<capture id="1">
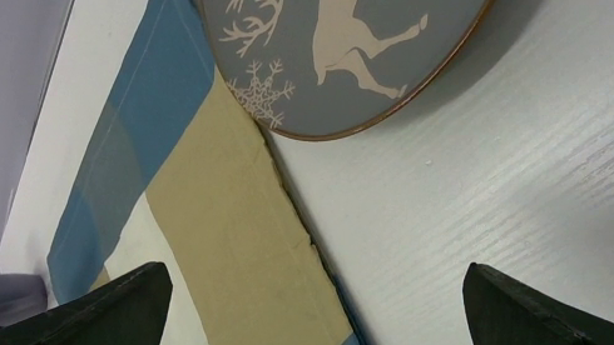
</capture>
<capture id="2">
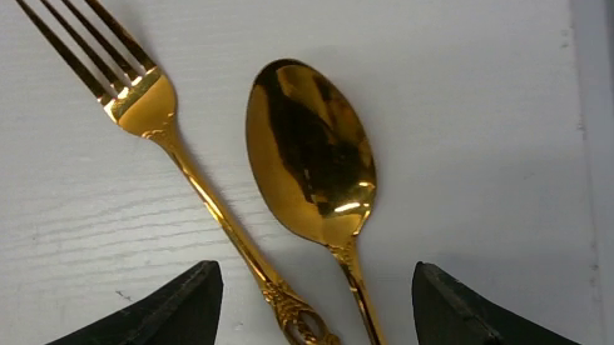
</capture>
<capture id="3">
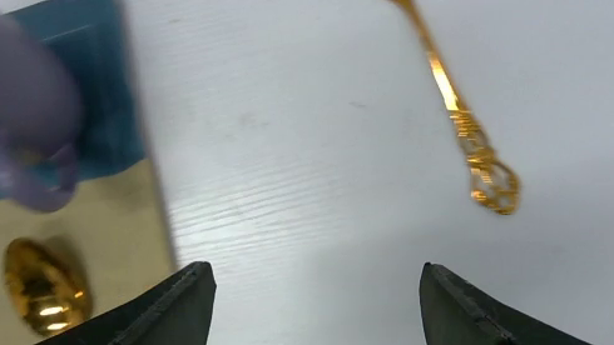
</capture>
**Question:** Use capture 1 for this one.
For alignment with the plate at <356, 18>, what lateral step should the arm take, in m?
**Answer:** Right 0.019 meters

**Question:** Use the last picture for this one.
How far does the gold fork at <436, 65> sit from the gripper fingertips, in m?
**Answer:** Around 0.176 meters

